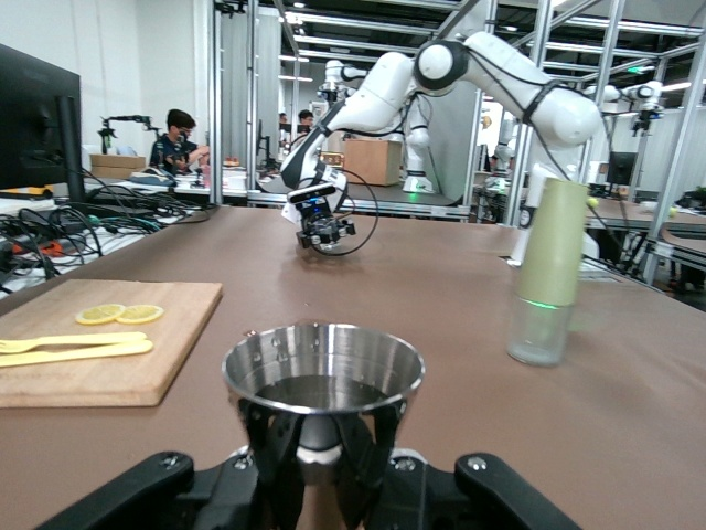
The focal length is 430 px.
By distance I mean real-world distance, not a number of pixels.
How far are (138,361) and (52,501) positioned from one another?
0.168 metres

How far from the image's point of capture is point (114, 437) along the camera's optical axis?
36.1 centimetres

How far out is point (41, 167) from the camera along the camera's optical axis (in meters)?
1.113

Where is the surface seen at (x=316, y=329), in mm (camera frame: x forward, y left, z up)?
(123, 12, -17)

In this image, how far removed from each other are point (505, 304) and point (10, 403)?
0.707m

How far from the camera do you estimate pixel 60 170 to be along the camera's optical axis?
46.54 inches

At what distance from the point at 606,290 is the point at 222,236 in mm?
941

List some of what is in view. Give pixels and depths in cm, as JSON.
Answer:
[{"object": "steel cup", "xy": [323, 370], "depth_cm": 12.2}]

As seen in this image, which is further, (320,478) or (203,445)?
(203,445)

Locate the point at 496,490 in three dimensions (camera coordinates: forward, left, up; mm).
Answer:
(91, -30, -47)

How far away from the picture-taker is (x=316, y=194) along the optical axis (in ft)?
3.177

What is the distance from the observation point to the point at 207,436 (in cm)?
37.1

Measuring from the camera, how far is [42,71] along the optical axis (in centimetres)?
108.2

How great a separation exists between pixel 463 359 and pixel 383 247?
2.094 feet

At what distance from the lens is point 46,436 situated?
356 mm

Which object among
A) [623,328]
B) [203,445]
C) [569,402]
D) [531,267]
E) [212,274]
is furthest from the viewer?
[212,274]

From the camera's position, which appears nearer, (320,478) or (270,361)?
(320,478)

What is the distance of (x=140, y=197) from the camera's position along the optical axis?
4.614 ft
